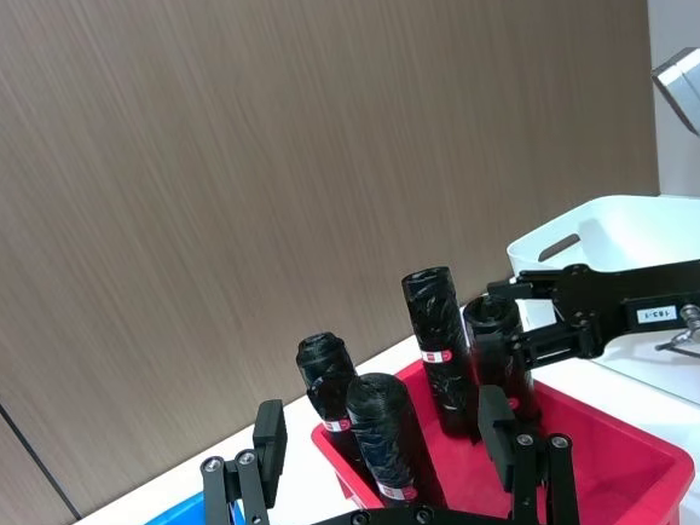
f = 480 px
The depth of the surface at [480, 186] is 663 mm.
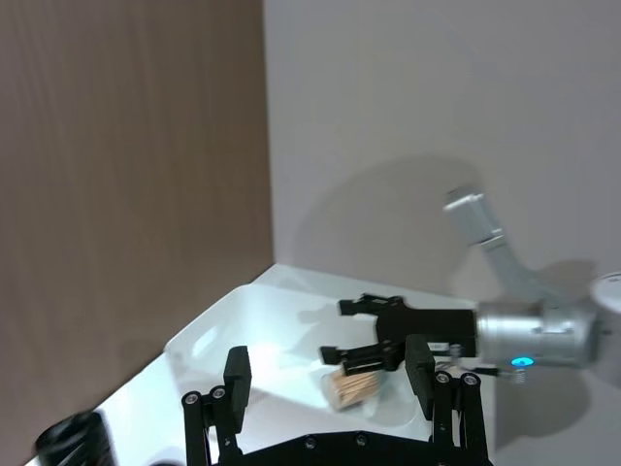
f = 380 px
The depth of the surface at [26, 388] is 428 mm.
